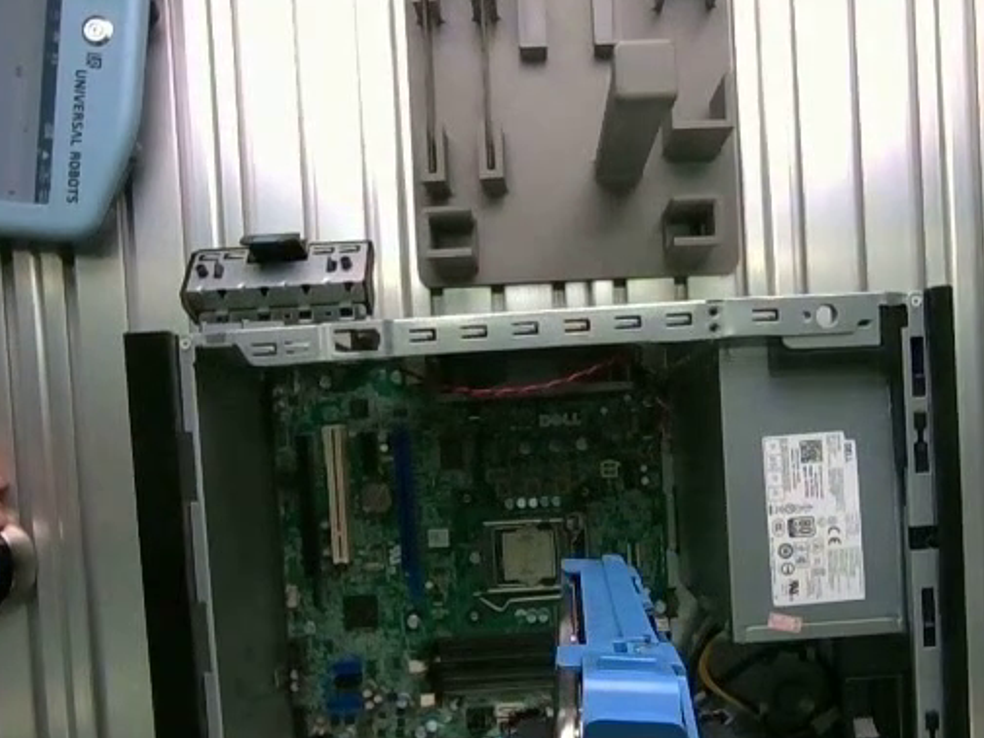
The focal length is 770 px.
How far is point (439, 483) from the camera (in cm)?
48.6
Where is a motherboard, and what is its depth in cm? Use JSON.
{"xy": [488, 542], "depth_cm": 48.4}
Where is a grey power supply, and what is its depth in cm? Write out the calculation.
Position in the image: (809, 501)
Edges: (797, 349), (812, 637)
Apparent size = √((812 − 797)² + (637 − 349)²) = 288 px
Real size ≈ 13.1 cm
Depth = focal length × real size ÷ apparent size = 770 × 13.1 ÷ 288 = 35.0 cm
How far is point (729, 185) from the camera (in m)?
0.497
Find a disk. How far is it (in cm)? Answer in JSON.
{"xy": [624, 737], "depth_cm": 13.2}
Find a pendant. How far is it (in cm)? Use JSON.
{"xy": [32, 94], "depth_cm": 46.1}
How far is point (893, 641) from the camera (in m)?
0.358
